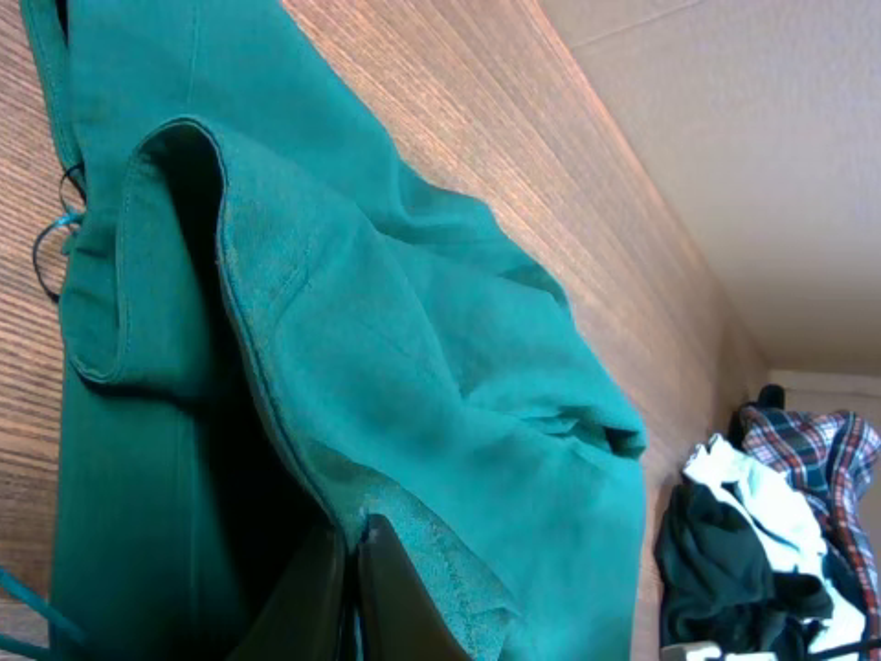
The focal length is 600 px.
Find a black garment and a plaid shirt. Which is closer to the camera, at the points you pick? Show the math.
Black garment: pixel (733, 604), depth ≈ 52.7 cm
Plaid shirt: pixel (823, 448), depth ≈ 65.8 cm
Comparison: 52.7 < 65.8
Answer: black garment
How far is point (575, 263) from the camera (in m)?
0.449
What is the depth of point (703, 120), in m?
0.493
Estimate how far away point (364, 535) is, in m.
0.084
